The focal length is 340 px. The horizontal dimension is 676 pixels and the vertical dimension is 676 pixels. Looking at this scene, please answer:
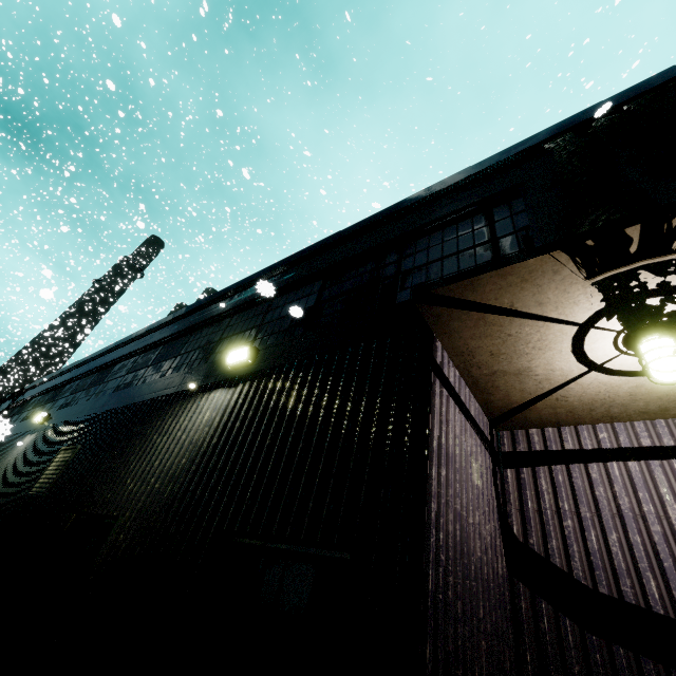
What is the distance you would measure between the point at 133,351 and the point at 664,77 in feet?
36.5

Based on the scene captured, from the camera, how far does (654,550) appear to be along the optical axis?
2922 mm

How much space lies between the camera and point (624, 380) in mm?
3170

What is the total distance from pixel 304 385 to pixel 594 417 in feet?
10.5

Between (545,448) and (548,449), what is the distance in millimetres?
33

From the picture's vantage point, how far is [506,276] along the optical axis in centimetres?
260

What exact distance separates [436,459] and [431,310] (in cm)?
126

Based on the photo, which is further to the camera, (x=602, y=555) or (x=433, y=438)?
(x=602, y=555)

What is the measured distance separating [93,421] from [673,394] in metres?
9.47

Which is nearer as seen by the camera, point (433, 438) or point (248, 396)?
point (433, 438)

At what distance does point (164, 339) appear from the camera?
8469mm

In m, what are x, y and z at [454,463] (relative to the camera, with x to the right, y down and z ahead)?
(0.99, 1.07, 2.88)

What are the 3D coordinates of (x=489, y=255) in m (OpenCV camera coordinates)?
(1.67, -0.92, 3.73)

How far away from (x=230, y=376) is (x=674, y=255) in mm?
4867

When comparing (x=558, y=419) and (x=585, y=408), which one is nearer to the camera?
(x=585, y=408)

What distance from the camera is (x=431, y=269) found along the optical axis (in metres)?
4.16

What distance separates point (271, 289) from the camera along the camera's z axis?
268cm

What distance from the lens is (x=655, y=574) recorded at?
2.84 m

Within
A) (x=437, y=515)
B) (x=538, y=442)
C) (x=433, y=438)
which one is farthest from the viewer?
(x=538, y=442)

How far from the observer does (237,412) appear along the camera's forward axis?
4305mm

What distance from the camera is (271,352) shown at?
189 inches

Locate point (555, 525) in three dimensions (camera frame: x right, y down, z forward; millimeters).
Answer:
(2189, 1890, 3408)

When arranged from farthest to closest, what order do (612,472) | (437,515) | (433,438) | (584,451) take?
(584,451) → (612,472) → (433,438) → (437,515)
